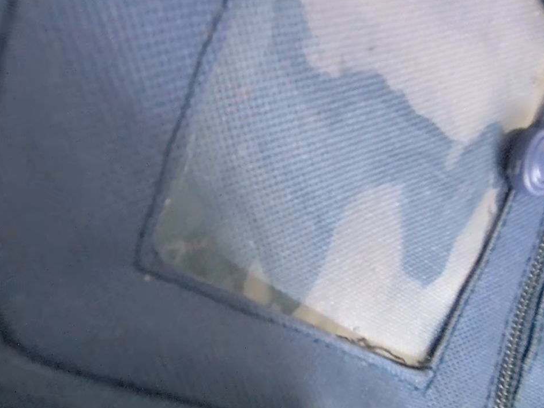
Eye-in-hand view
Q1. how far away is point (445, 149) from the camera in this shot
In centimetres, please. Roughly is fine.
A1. Roughly 10 cm

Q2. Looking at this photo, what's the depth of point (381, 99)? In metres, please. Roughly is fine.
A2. Roughly 0.09 m

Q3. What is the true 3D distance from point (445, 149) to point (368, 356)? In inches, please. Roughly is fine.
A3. Roughly 2 in

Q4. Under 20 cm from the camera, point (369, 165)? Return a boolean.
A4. True

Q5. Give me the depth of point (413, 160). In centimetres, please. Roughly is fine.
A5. Roughly 10 cm

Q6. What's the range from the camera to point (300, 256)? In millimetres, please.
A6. Roughly 90 mm

